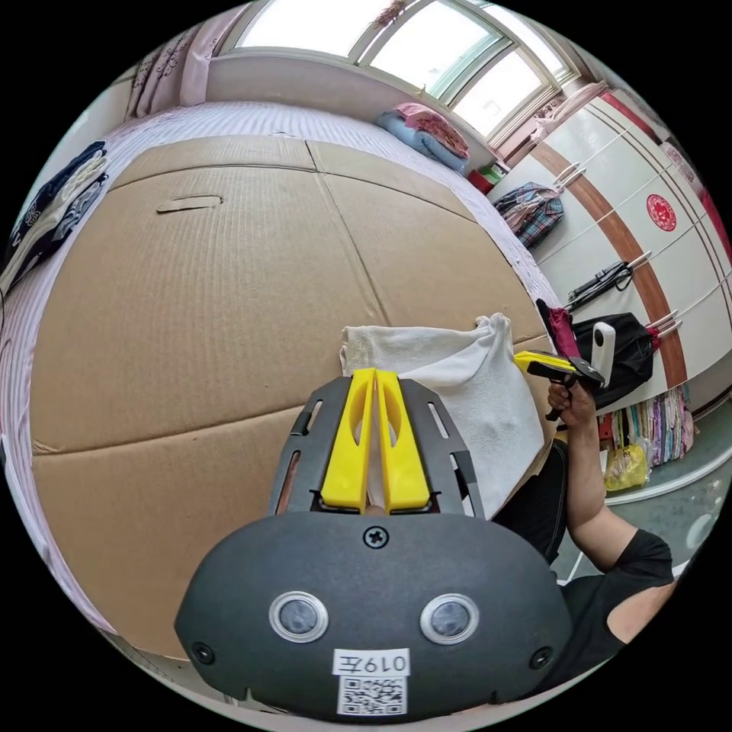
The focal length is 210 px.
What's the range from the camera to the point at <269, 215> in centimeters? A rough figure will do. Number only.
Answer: 30
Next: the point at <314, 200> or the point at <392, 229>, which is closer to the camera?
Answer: point at <314, 200>
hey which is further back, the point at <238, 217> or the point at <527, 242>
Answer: point at <527, 242>
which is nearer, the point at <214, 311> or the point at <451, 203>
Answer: point at <214, 311>
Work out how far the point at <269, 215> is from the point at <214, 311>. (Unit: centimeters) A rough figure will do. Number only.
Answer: 22
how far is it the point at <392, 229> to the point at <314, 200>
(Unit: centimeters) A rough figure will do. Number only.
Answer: 19
